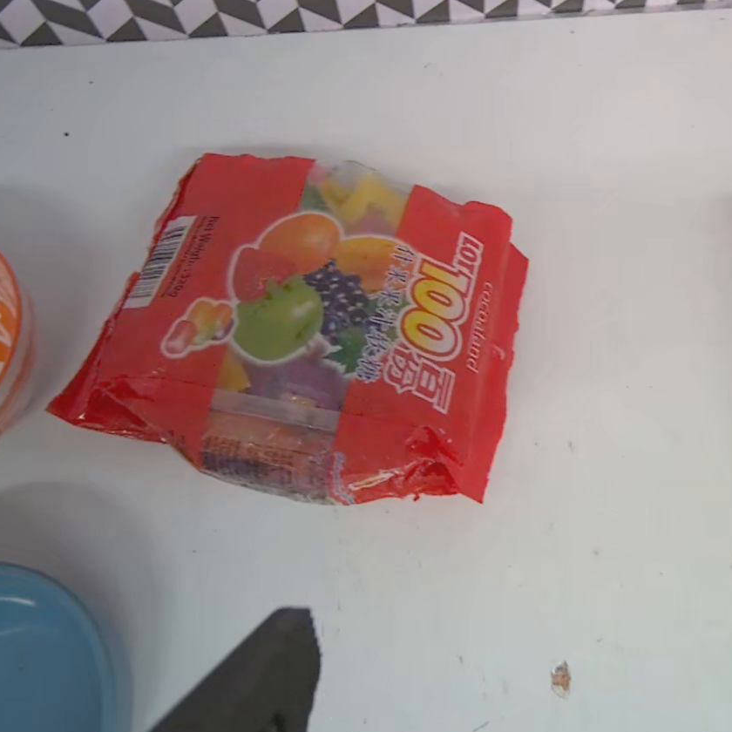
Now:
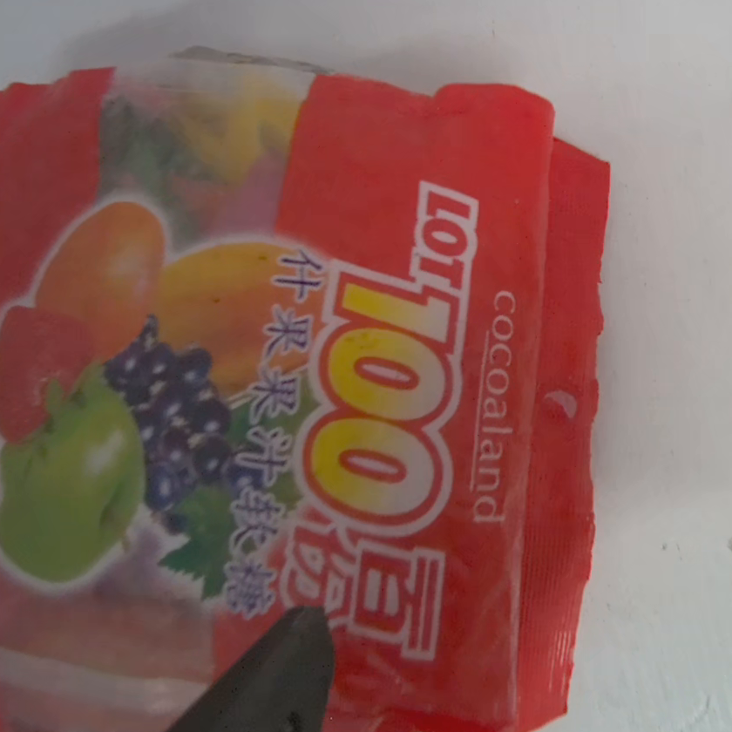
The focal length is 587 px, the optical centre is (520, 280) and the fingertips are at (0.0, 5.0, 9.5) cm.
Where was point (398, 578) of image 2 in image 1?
[436, 377]
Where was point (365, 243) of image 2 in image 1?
[434, 249]
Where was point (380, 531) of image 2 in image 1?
[431, 357]
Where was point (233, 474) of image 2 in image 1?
[368, 324]
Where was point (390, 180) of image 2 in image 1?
[447, 229]
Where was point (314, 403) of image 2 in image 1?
[407, 303]
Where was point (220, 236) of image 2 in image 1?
[368, 234]
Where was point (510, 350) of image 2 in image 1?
[488, 306]
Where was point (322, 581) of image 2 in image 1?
[403, 371]
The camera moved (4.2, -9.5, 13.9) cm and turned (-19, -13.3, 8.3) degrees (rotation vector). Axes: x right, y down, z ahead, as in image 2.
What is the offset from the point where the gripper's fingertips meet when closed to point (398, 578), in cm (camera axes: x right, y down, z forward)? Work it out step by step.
In image 1: (436, 377)
Lens distortion: small
With the camera's turn undone = (436, 377) rotated by (19, 13.3, -8.3) degrees = (574, 181)
Shift in y = 181 - 578 = -397 px
Pixels from centre = 181 - 280 = -99 px
Depth = (focal length × move down - pixels from centre × move ahead) / shift = (587 × (-9.5) - (-99) × 13.9) / (-397) = (-5576.5 - (-1376.1)) / (-397) = -4200.4 / (-397) = 10.6 cm
Right of the camera ≈ -2.2 cm
Down from the camera ≈ 5.0 cm
Offset = (right, down, depth) - fingertips = (-2.2, 5.0, 10.6) - (0.0, 5.0, 9.5) = (-2.2, 0.0, 1.1) cm
Between the fingers? maybe
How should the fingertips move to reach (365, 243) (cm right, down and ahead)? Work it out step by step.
In image 1: (434, 249)
Lens distortion: small
With the camera's turn undone = (434, 249) rotated by (19, 13.3, -8.3) degrees = (552, 47)
Shift in y = 47 - 243 = -196 px
Pixels from centre = 47 - 280 = -233 px
Depth = (focal length × move down - pixels from centre × move ahead) / shift = (587 × (-9.5) - (-233) × 13.9) / (-196) = (-5576.5 - (-3238.7)) / (-196) = -2337.8 / (-196) = 11.9 cm
Right of the camera = (x - centre x) × depth / focal length = (365 - 520) × 11.9 / 587 = -3.1 cm
Down from the camera = (y - centre y) × depth / focal length = (243 - 280) × 11.9 / 587 = -0.8 cm
Offset = (right, down, depth) - fingertips = (-3.1, -0.8, 11.9) - (0.0, 5.0, 9.5) = (-3.1, -5.8, 2.4) cm
Between the fingers? no
